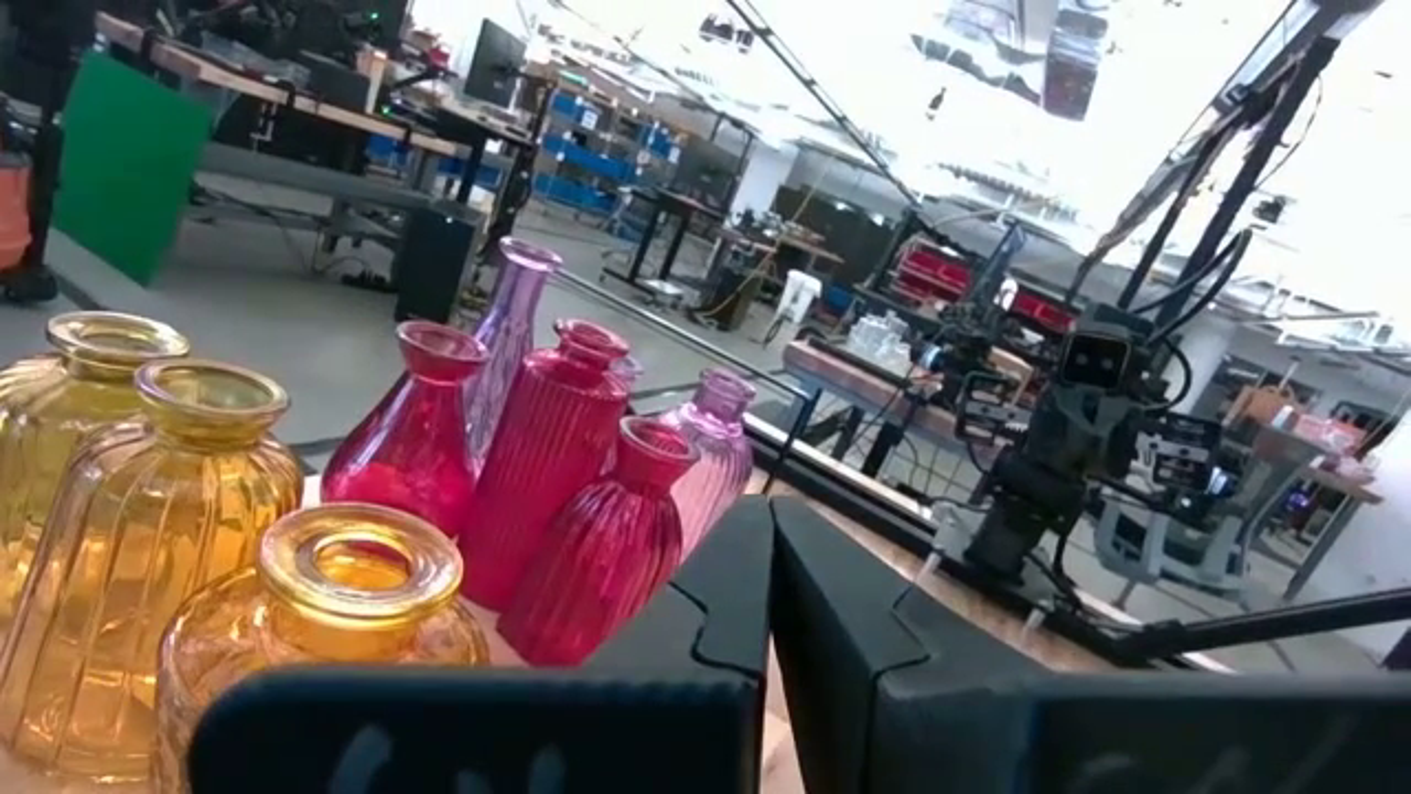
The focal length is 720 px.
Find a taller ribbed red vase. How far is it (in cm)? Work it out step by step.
Position in the image: (565, 404)
Opposite edges: (492, 606), (594, 324)
Size in pixels = sqrt((594 - 492)^2 + (606 - 324)^2) = 300 px
True size: about 13.5 cm
Depth = focal length * true size / size in pixels = 720 * 13.5 / 300 = 32.4 cm
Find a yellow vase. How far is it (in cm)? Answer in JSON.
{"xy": [345, 598], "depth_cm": 15.1}
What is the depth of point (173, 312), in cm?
251.9
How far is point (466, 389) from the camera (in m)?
0.329
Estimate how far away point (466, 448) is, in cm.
33.6
